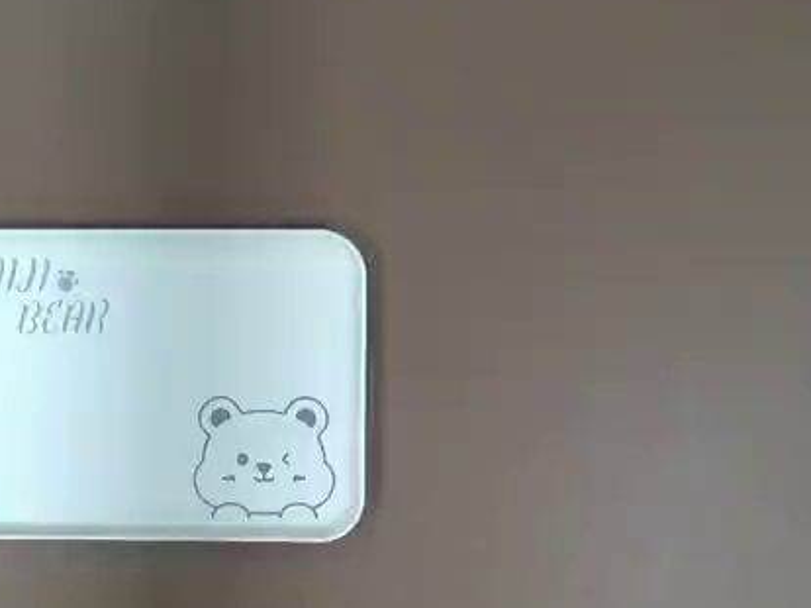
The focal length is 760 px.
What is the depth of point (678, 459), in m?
0.549
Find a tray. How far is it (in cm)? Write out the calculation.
Pixel: (142, 383)
Endpoints: (145, 230), (145, 538)
Span in the image = 538 − 230 = 308 px
Physical span ≈ 22.2 cm
Distance = focal length × physical span ÷ span in the image = 760 × 22.2 ÷ 308 = 54.8 cm
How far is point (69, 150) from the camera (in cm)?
52.5
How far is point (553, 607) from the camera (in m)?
0.565
